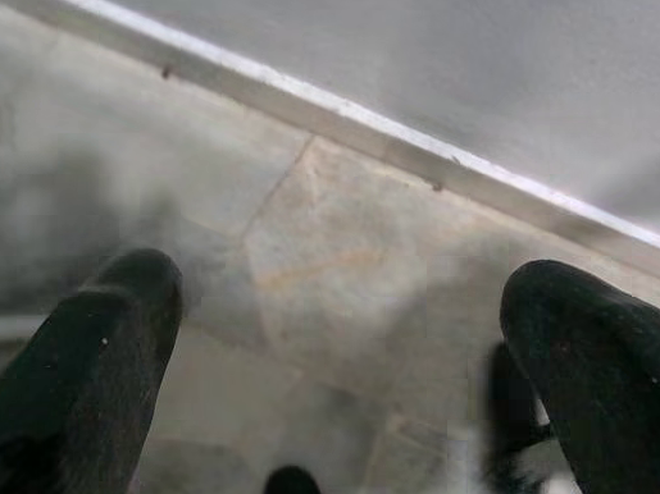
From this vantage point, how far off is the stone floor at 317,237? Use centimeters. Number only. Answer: 68.2
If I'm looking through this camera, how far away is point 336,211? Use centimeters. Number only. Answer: 69.0
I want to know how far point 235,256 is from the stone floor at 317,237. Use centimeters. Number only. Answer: 10.9
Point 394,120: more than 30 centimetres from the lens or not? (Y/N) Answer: Y
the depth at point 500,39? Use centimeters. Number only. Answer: 41.9
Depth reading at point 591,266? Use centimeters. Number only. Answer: 71.6
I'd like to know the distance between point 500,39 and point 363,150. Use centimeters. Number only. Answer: 29.1
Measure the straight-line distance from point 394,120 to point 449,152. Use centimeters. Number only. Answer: 7.7
